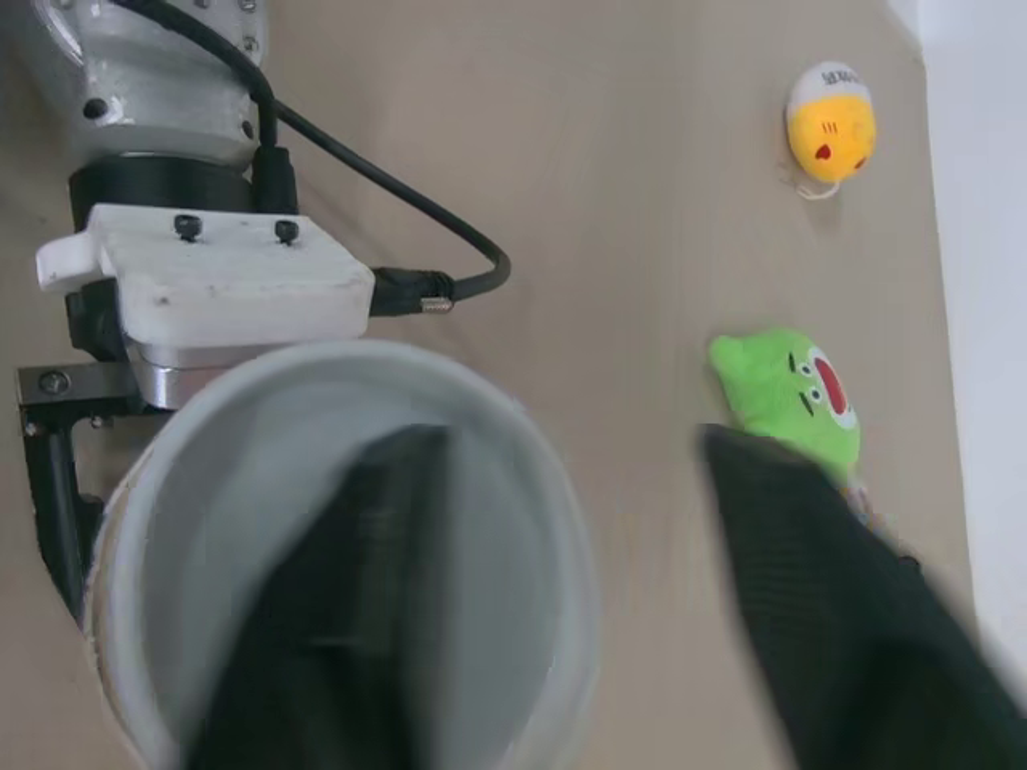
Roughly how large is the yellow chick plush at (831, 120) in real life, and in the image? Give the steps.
Actual span ≈ 9.2 cm
Opposite edges: (831, 63), (831, 182)
Span in the image = 182 - 63 = 119 px
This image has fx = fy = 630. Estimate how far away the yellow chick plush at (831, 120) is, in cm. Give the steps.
Distance = focal length · actual span / span in the image = 630 · 9.2 / 119 = 48.7 cm
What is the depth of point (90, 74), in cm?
15.9
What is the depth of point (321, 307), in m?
0.133
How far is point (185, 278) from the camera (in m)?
0.117
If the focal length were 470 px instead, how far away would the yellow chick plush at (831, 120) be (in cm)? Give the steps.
Distance = focal length · actual span / span in the image = 470 · 9.2 / 119 = 36.3 cm
